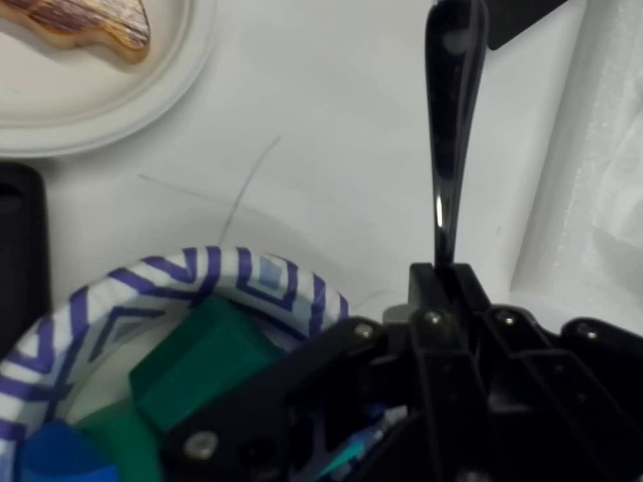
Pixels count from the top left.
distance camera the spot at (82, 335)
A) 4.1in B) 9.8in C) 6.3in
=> C)
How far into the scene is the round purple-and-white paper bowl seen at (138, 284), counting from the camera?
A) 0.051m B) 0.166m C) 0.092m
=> B)
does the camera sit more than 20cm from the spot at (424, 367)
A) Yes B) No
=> B)
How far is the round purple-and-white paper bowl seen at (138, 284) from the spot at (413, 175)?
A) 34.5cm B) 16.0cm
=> B)
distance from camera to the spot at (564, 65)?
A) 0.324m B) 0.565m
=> A)
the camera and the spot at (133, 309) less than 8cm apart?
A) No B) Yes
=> A)
